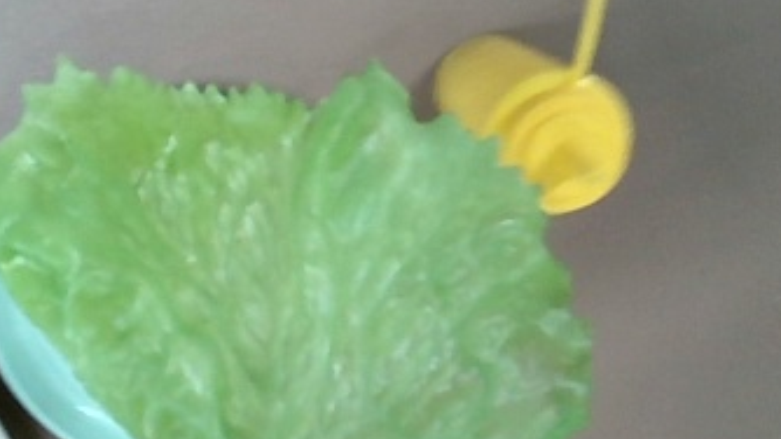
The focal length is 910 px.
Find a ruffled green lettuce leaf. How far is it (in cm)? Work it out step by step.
Location: (293, 328)
Endpoints: (103, 409), (508, 166)
Size in pixels = √((508 − 103)² + (409 − 166)²) = 472 px
True size ≈ 8.3 cm
Distance = focal length × true size / size in pixels = 910 × 8.3 / 472 = 16.0 cm
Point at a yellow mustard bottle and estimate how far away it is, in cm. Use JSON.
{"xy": [550, 115], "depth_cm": 28.1}
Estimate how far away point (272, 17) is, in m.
0.414
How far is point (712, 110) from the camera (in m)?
0.427
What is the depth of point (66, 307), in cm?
14.6
